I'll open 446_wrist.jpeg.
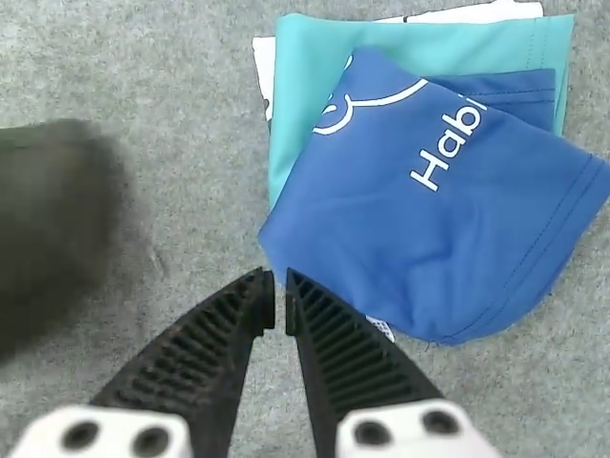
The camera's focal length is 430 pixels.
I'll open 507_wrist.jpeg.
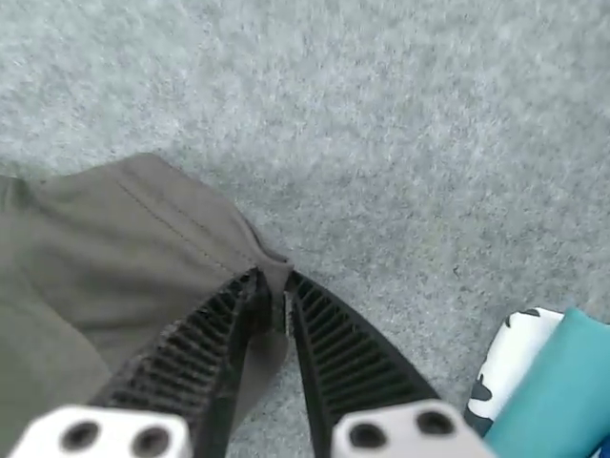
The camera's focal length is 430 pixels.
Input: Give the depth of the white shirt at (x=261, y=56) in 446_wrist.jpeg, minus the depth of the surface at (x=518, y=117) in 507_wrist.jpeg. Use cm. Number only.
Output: 8.3
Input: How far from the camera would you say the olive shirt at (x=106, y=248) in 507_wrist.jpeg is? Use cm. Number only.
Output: 16.6
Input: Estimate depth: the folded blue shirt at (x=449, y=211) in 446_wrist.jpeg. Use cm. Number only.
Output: 23.9
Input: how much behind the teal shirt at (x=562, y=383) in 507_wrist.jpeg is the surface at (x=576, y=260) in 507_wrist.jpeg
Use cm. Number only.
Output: 2.5
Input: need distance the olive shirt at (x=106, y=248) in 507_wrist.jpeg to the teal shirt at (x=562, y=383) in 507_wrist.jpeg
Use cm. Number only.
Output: 17.8
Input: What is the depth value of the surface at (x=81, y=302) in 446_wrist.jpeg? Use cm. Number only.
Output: 28.5
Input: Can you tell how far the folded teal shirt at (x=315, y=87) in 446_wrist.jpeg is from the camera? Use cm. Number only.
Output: 25.1
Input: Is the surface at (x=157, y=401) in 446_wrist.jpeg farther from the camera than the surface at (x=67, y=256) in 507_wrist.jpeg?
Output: No.
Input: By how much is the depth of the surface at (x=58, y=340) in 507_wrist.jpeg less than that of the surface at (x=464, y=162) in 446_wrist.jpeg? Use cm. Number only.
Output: 6.5
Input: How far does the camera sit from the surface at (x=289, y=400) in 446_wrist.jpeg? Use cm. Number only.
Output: 29.2
